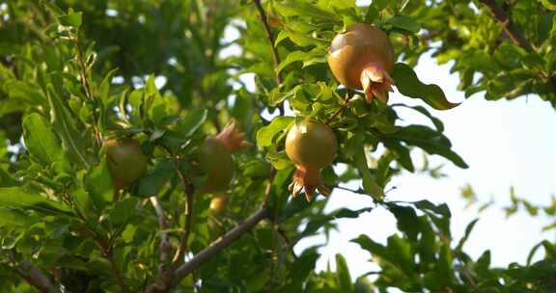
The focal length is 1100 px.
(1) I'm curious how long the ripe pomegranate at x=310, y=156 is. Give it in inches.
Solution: 3.0 inches
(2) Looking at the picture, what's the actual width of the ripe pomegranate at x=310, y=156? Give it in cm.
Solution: 4.6 centimetres
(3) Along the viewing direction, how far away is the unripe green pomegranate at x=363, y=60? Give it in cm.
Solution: 102.3 centimetres
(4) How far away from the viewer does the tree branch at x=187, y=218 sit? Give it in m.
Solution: 1.238 metres
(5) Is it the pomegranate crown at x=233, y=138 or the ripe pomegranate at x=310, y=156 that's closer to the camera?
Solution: the ripe pomegranate
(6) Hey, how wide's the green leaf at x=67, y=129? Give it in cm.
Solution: 2.2 centimetres
